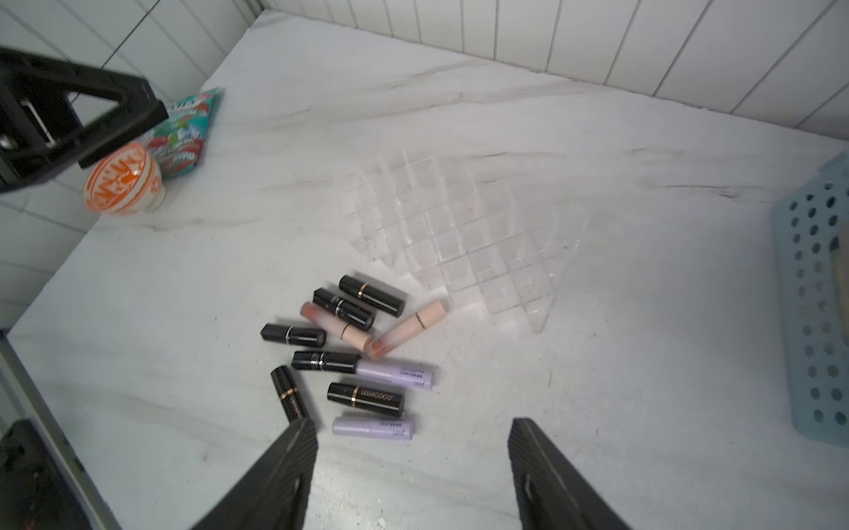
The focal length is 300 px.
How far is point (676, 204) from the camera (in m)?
0.309
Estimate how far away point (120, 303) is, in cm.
43.9
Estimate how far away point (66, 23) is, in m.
0.433
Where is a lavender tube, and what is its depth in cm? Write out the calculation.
Pixel: (367, 427)
Opposite edges: (332, 425), (412, 430)
Apparent size = √((412 - 332)² + (430 - 425)²) = 80 px
Actual size ≈ 8.3 cm
Depth = focal length · actual size / apparent size = 300 · 8.3 / 80 = 31.1 cm
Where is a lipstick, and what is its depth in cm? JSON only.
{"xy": [328, 361], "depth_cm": 32.2}
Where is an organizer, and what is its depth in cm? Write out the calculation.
Pixel: (482, 238)
Opposite edges: (339, 189), (564, 267)
Apparent size = √((564 - 339)² + (267 - 189)²) = 238 px
Actual size ≈ 29.7 cm
Depth = focal length · actual size / apparent size = 300 · 29.7 / 238 = 37.4 cm
